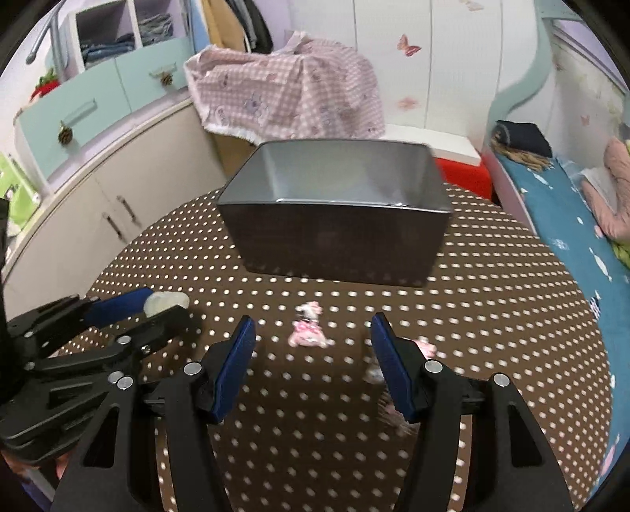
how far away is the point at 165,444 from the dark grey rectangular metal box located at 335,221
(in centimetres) 18.2 cm
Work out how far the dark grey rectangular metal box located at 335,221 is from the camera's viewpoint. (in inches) 5.2 in
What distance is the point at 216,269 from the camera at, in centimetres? 19.8 cm
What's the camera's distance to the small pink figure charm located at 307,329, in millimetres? 148 mm
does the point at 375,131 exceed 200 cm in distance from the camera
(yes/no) no
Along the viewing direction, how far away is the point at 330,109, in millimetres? 673 mm
